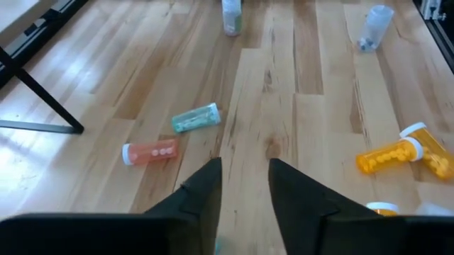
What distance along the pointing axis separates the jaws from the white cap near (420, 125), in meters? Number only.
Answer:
0.146
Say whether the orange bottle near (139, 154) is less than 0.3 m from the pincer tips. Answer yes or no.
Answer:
Yes.
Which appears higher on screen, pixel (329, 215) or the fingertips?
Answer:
The fingertips.
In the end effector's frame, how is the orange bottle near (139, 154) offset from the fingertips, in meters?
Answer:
left by 0.119; down by 0.069; forward by 0.155
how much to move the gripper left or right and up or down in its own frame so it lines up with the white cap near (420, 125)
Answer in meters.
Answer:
right by 0.205; down by 0.027
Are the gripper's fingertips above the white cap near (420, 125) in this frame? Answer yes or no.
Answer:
No.
